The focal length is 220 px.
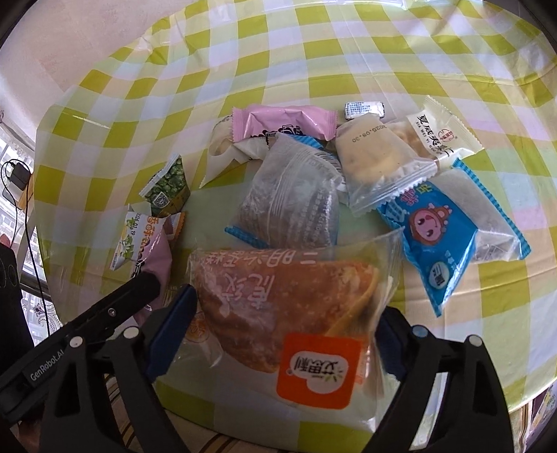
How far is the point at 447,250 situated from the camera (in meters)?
0.07

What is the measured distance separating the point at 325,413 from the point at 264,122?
0.20 m

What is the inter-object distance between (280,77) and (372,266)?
27.6 centimetres

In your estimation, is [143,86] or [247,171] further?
[143,86]

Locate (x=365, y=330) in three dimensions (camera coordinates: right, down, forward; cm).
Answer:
(3.4, 4.0, 7.4)

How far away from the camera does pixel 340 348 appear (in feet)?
0.22

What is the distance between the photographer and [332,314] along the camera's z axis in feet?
0.24

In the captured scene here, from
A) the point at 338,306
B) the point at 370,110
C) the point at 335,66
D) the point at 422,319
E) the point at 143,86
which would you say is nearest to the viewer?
the point at 338,306

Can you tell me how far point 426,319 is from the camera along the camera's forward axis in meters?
0.10

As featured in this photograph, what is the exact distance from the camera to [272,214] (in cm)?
12.2

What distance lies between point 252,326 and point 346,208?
0.10 m

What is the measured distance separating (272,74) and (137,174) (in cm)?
22.9

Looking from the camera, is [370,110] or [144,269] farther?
[370,110]

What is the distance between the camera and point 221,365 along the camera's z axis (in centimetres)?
11.8

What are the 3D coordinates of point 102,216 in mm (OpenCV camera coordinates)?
(-245, -15, 235)

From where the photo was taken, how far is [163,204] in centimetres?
15.9

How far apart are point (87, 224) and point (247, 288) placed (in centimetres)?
30.6

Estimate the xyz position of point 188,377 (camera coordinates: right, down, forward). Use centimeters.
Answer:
(-6.3, 10.5, 11.9)

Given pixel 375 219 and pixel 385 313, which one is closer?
pixel 385 313

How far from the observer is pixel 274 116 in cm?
14.8

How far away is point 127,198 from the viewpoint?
0.754 feet

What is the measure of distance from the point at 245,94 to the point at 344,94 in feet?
0.42

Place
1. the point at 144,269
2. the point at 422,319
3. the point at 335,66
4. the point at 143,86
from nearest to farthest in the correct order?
the point at 422,319, the point at 144,269, the point at 335,66, the point at 143,86
